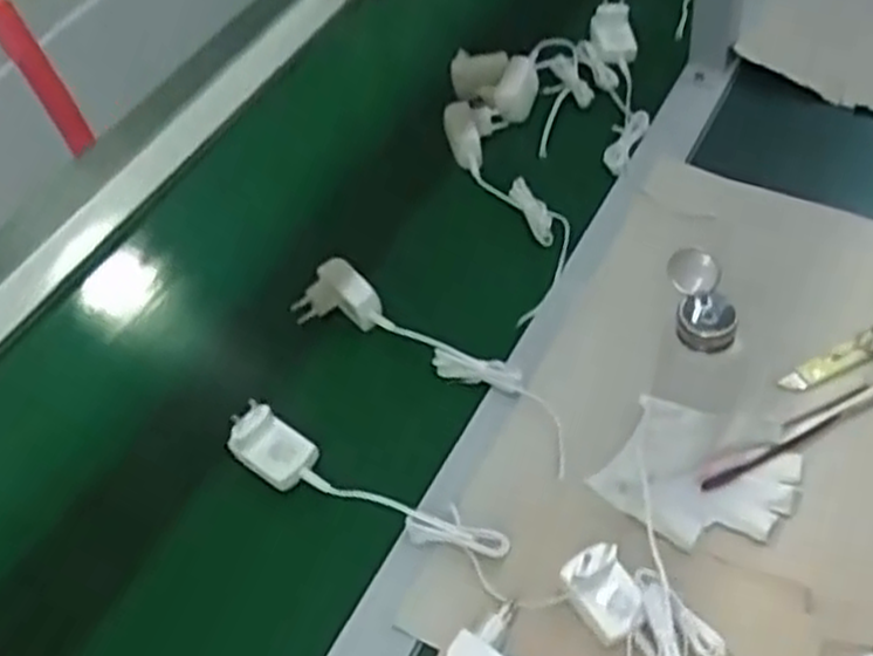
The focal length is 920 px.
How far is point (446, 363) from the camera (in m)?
0.72
